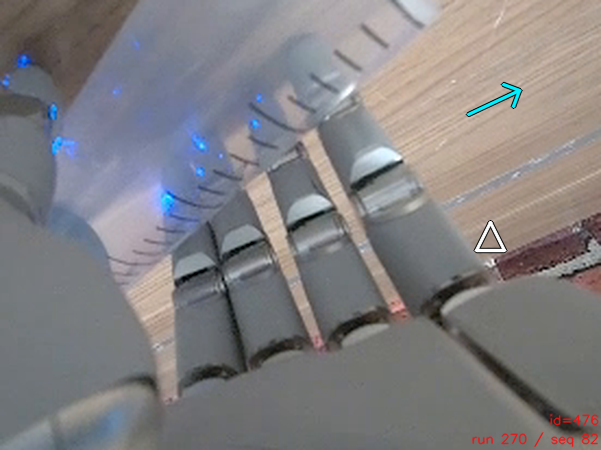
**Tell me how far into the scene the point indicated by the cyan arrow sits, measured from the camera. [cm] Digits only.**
25.6

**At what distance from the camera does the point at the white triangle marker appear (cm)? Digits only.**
50.1

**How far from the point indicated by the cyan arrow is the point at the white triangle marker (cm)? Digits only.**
26.5

